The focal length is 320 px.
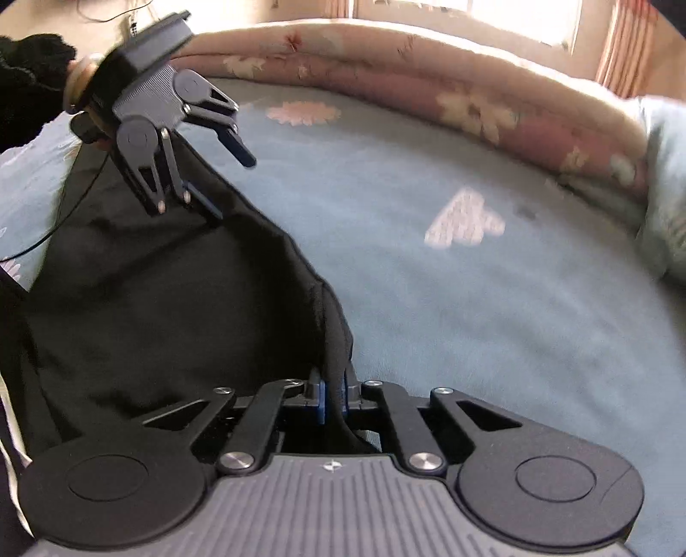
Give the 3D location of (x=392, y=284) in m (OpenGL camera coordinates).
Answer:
(0.042, 0.010, -0.242)

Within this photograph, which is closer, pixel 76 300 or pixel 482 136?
pixel 76 300

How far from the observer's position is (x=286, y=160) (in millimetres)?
375

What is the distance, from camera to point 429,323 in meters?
0.220

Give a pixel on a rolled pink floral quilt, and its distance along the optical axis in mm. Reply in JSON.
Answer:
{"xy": [429, 86], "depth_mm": 519}

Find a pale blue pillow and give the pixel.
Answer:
(665, 193)

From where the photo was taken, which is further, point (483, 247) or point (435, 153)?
point (435, 153)

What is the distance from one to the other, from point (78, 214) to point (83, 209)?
1.2cm

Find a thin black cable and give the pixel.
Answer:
[36,246]

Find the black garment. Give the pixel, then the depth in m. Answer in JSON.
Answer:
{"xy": [172, 300], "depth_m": 0.214}

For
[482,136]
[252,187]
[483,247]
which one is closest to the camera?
[483,247]

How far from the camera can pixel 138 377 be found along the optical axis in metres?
0.160

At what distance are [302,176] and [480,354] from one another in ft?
0.875

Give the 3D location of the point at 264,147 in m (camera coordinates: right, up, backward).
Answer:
(-0.099, 0.209, -0.405)

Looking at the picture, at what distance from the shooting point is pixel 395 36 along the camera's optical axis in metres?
0.497

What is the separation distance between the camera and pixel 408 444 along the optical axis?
0.206 ft

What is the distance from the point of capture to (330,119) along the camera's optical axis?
49.9 cm

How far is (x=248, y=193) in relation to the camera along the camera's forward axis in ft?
1.045

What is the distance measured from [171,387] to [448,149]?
49.0cm

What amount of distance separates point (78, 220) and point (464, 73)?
2.193 feet

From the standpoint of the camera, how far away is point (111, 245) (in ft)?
0.836

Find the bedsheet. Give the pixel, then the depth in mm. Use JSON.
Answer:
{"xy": [472, 321], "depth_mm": 222}
